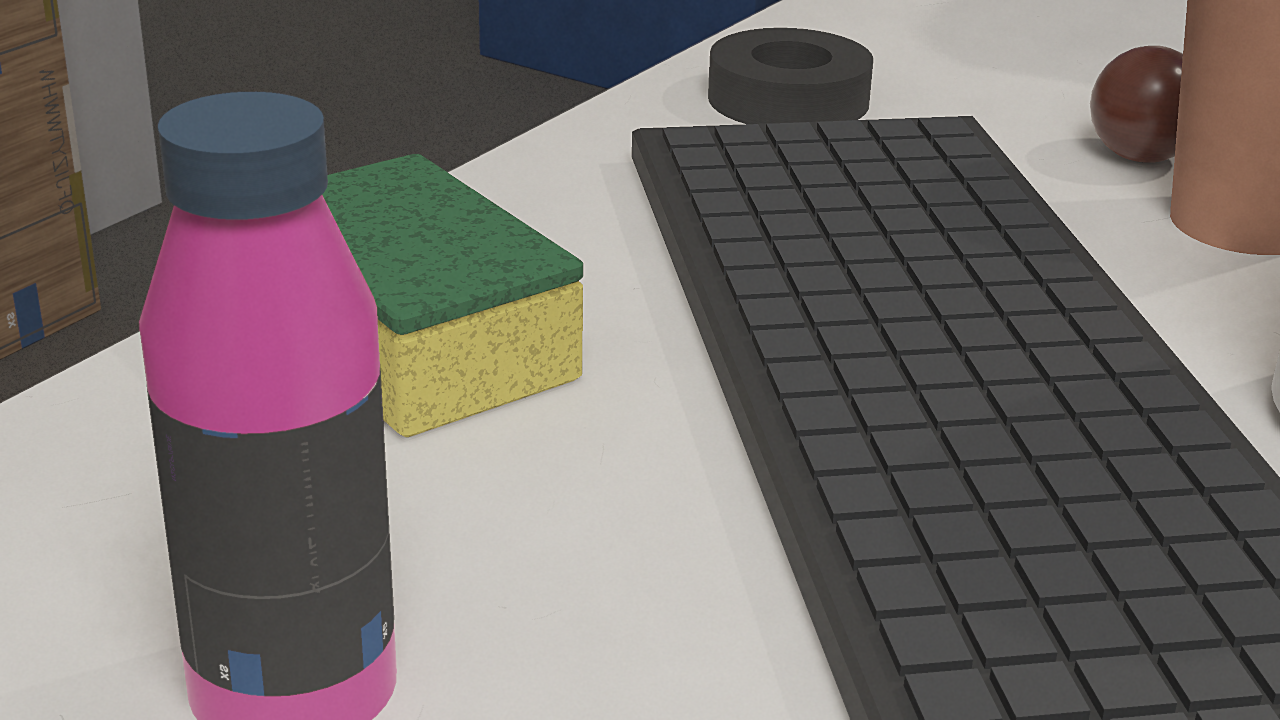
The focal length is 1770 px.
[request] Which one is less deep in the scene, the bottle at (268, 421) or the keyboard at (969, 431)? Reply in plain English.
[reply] Looking at the bottle at (268, 421) and the keyboard at (969, 431), what sits nearer the lens is the bottle.
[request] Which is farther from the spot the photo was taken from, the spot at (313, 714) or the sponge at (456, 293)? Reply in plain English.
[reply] Of the two, the spot at (313, 714) and the sponge at (456, 293), the farther is the sponge at (456, 293).
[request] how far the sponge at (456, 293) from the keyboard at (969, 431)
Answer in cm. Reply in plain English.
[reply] Going straight from the sponge at (456, 293) to the keyboard at (969, 431) covers 14.0 cm.
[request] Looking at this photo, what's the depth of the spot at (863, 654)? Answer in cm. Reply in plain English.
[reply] Measured from the camera, the spot at (863, 654) is 38.4 cm away.
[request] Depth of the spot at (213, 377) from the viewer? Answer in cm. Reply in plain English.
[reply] The distance from the camera to the spot at (213, 377) is 32.9 cm.
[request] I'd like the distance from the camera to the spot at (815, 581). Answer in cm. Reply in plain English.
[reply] The estimated depth of the spot at (815, 581) from the camera is 40.9 cm.
